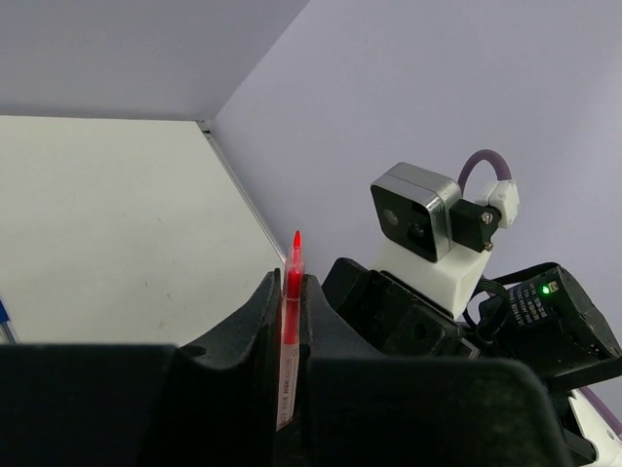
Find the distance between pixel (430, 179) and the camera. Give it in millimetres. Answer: 191 mm.
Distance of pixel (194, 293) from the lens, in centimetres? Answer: 59.6 cm.
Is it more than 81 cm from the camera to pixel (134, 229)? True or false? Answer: False.
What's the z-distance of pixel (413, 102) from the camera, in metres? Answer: 0.647 m.
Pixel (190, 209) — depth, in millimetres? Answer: 680 mm.
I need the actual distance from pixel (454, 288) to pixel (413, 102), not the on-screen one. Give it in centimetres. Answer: 53.2 cm.
